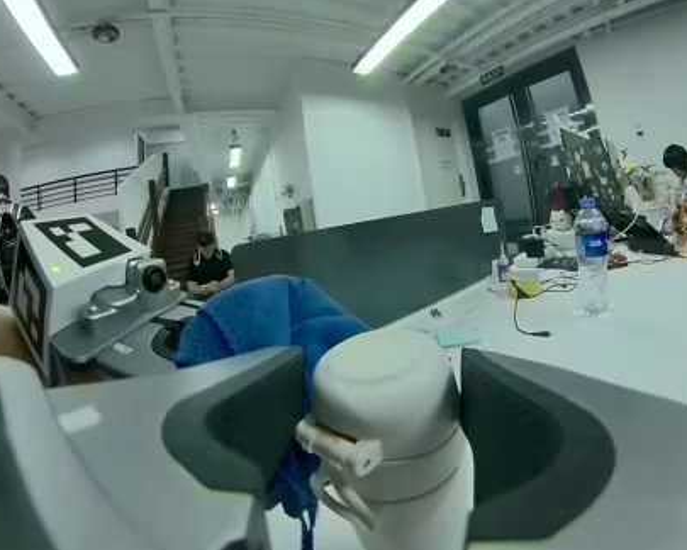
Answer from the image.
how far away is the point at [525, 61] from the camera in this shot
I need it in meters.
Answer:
About 2.1 m from the camera.
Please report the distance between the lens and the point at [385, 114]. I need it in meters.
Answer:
Depth: 2.6 m.
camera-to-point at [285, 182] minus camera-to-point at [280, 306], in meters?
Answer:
That's about 3.0 m.
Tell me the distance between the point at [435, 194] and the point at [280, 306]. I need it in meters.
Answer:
approx 3.4 m
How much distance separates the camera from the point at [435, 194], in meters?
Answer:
The camera is 3.1 m from the point at [435, 194].
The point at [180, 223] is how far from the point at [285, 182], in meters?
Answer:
Somewhere around 4.8 m.
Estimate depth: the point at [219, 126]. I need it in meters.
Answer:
3.5 m, roughly.
